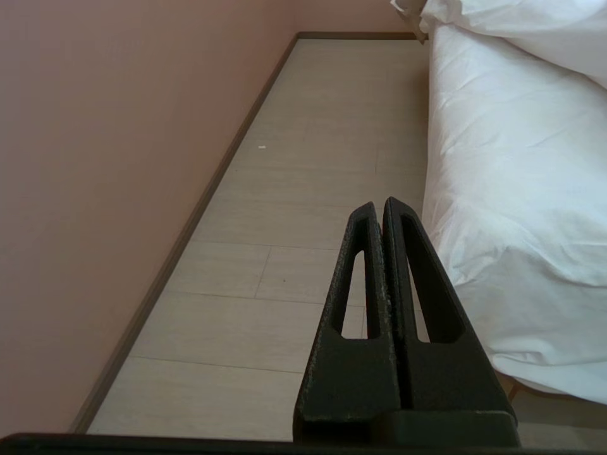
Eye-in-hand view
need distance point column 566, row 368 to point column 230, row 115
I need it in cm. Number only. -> 135.8
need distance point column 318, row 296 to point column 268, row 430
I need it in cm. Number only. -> 37.0
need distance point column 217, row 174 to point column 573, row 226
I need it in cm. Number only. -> 121.0
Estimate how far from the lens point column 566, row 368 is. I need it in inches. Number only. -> 21.5
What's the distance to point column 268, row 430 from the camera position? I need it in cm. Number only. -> 84.5
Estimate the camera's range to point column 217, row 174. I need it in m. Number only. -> 1.481
